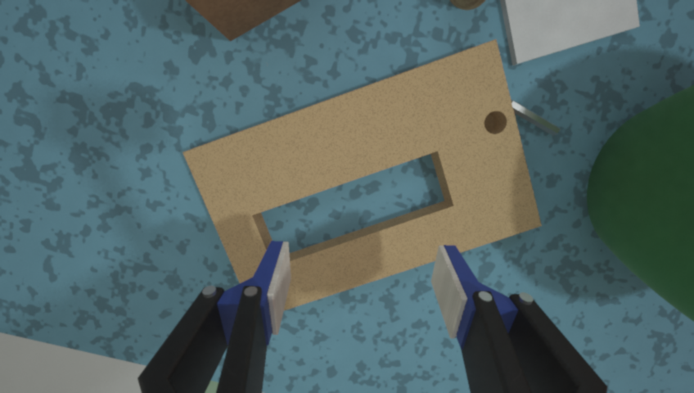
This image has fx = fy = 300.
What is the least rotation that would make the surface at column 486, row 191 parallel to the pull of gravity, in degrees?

90

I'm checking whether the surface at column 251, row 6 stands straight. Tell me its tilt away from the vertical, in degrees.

0

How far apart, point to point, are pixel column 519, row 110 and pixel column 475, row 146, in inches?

1.6

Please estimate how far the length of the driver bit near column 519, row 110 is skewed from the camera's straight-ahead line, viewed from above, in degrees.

59

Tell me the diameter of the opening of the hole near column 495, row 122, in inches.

0.6

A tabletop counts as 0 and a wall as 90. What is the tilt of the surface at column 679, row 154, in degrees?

80

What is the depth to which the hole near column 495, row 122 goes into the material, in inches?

0.6

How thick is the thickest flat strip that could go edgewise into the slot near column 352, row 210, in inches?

1.5

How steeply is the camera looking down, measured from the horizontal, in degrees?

80

